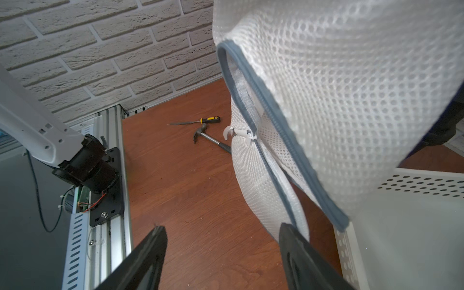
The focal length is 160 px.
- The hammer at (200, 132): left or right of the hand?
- left
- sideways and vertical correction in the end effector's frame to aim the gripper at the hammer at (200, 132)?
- 7.0 centimetres to the left; 9.5 centimetres down
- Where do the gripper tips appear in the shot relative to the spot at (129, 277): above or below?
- above
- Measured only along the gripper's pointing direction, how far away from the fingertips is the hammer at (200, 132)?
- 36.3 centimetres
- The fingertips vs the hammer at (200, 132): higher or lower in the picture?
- lower
